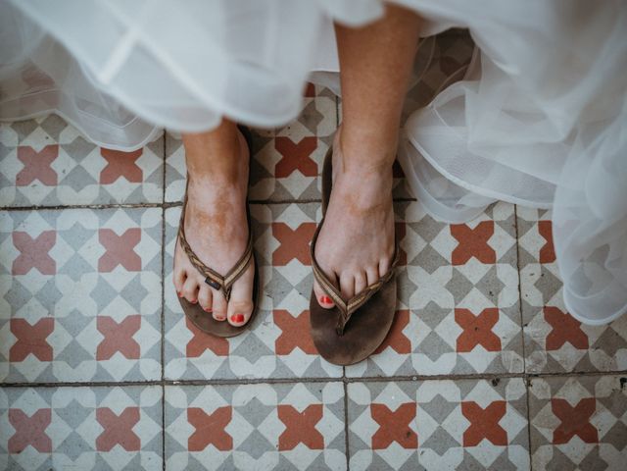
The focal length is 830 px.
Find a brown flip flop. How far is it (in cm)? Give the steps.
Location: (355, 313)
Opposite edges: (331, 148), (357, 362)
Size in pixels = sqrt((357 - 331)**2 + (362 - 148)**2) = 216 px
True size ~ 23.8 cm
Depth = focal length * true size / size in pixels = 830 * 23.8 / 216 = 91.5 cm
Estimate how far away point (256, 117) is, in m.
0.663
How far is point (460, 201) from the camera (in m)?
0.937
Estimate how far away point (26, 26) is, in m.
0.832
